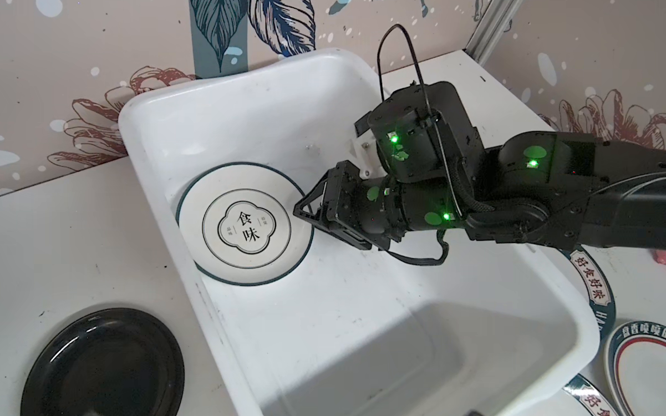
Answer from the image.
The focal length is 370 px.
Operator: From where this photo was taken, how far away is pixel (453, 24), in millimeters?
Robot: About 819 millimeters.
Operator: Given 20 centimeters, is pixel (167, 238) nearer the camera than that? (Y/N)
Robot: N
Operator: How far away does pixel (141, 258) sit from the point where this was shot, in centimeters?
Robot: The camera is 43.5 centimeters from pixel (141, 258).
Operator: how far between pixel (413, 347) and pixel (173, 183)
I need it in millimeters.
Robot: Around 358 millimeters.
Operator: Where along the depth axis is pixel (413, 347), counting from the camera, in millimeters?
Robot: That's 461 millimeters.
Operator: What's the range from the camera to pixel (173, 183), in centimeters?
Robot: Maybe 47.4 centimeters.
